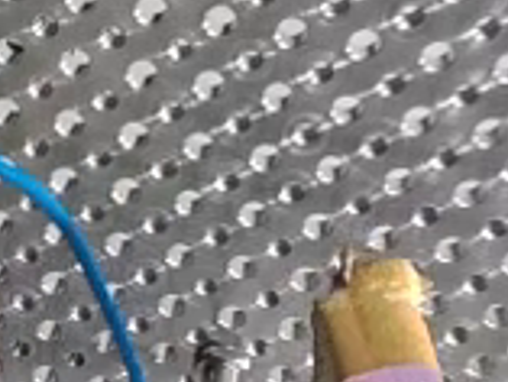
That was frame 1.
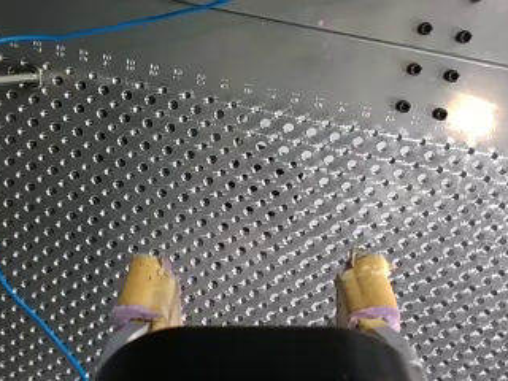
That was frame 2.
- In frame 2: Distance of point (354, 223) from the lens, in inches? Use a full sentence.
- From where the picture was taken, point (354, 223) is about 16.7 inches away.
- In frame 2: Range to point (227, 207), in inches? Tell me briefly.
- From the lens, point (227, 207) is about 17.0 inches away.
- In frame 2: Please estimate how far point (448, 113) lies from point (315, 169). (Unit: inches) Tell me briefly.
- The estimated distance from point (315, 169) to point (448, 113) is 4.6 inches.
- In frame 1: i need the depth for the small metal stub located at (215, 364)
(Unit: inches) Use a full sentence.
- The small metal stub located at (215, 364) sits 12.9 inches from the camera.
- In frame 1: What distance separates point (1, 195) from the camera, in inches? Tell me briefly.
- The scene depth at point (1, 195) is 12.0 inches.
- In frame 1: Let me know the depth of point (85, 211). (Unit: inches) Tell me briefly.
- Point (85, 211) is at a depth of 12.1 inches.
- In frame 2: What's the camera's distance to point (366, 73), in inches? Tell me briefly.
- The range from the camera to point (366, 73) is 15.3 inches.
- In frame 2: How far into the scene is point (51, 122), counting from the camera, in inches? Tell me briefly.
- Along the camera's viewing axis, point (51, 122) is 16.4 inches out.
